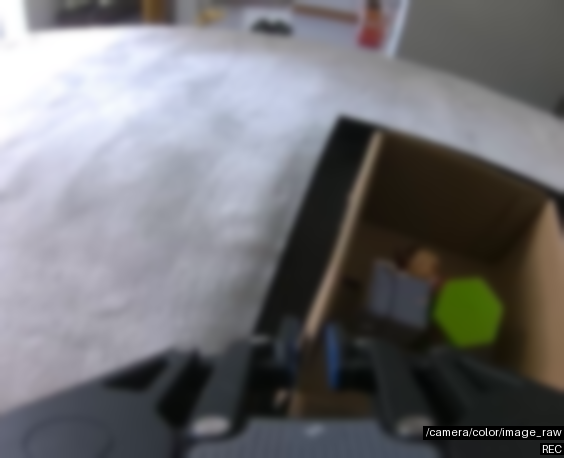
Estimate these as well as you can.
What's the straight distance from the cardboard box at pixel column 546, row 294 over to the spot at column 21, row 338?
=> around 0.391 m
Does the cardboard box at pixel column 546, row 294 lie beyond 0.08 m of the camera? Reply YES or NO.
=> YES
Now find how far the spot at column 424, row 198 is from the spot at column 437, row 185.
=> around 0.016 m
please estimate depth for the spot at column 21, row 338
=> around 0.212 m
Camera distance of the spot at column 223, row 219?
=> around 0.296 m
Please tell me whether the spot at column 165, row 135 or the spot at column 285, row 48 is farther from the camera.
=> the spot at column 285, row 48
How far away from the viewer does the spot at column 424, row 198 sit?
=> around 0.257 m
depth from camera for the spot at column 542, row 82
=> around 1.207 m
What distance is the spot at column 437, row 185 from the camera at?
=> around 0.245 m
